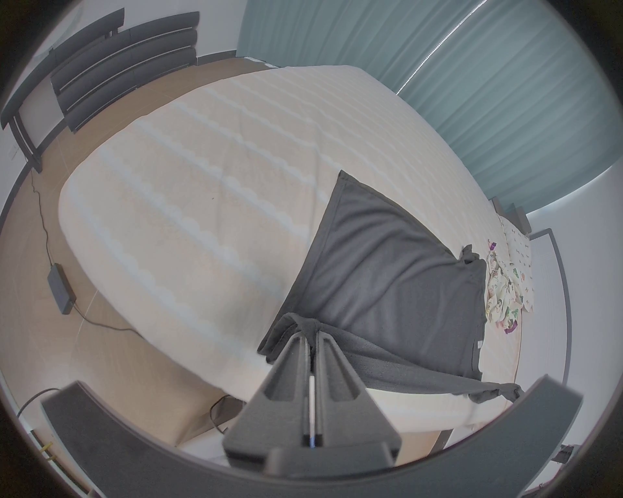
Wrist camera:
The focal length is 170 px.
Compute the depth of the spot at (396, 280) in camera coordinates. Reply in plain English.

Relative to the camera, the spot at (396, 280) sits at a depth of 253 mm.

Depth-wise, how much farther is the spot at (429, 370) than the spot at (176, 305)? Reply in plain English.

Compared with the spot at (176, 305), the spot at (429, 370) is farther from the lens by 82 mm.

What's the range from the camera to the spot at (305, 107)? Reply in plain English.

Judging by eye, the spot at (305, 107) is 324 mm from the camera.

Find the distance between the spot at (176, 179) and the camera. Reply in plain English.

In camera coordinates, the spot at (176, 179) has a depth of 175 mm.

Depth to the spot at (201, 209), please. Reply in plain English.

Measured from the camera, the spot at (201, 209) is 179 mm away.

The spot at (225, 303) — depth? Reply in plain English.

The camera sees the spot at (225, 303) at a depth of 162 mm.

